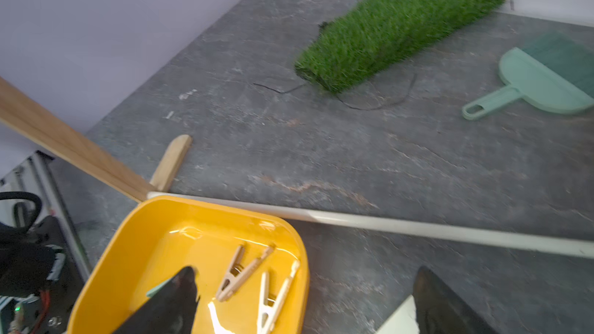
Q1. I need to line up with the yellow tray near (x=214, y=210). How far sideways, in inches? A rough figure will do. Number only. Count right as positive.
A1. -4

Q2. Moving forward 15 inches along where it's aimed, does the hand stay short of the yellow tray near (x=214, y=210)?
A2. no

